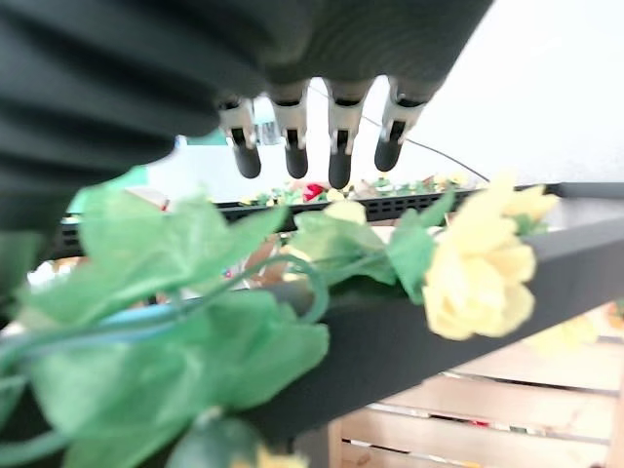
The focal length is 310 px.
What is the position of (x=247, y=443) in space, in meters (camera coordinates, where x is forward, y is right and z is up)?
(0.060, -0.010, -0.038)

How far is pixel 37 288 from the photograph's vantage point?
7.2 centimetres

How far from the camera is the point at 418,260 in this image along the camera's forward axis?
89 mm

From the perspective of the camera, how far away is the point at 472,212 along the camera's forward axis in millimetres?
98

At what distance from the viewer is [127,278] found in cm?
7.7

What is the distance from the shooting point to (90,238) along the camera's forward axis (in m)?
0.080

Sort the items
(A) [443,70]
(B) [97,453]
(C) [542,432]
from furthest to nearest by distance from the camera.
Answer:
(C) [542,432] > (A) [443,70] > (B) [97,453]

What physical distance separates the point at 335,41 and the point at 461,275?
0.069m

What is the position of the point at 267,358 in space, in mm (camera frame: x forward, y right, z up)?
(65, -6, -23)

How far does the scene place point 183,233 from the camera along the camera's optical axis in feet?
0.280

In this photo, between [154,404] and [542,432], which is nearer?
[154,404]

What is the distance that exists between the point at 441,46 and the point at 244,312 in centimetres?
7.7

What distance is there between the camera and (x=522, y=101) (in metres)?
0.813

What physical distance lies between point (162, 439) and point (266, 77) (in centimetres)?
8.1

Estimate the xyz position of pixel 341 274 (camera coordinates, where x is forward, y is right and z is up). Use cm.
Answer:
(8.7, 1.3, -0.7)

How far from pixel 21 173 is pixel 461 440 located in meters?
0.541

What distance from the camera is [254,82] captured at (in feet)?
0.214

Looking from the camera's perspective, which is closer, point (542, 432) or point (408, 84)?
point (408, 84)

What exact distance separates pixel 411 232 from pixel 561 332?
0.407 feet

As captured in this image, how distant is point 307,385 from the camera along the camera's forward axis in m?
0.087

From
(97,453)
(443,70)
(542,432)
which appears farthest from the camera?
(542,432)
